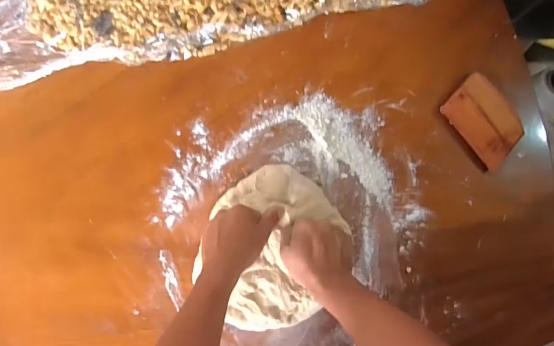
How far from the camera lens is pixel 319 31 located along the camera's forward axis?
2.104 ft

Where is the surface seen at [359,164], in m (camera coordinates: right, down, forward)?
(0.122, -0.015, 0.625)

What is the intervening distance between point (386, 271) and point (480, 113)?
0.975ft

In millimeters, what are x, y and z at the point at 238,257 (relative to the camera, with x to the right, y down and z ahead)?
(-45, 99, 491)

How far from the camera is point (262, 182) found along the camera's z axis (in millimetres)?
594

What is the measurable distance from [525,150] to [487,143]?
87mm

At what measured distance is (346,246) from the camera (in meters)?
0.554

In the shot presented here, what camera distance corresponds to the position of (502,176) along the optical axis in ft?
2.089

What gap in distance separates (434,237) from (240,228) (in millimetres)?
316

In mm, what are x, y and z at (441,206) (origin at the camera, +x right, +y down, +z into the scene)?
(257, 45, 632)

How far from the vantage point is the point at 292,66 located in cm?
63.7

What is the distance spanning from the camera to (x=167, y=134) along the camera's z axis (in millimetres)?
625

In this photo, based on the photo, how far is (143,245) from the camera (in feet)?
1.998

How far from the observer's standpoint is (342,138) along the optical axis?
24.72 inches

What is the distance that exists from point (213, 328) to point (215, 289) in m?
0.048

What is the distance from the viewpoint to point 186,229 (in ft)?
2.016

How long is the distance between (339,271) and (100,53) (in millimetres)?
485
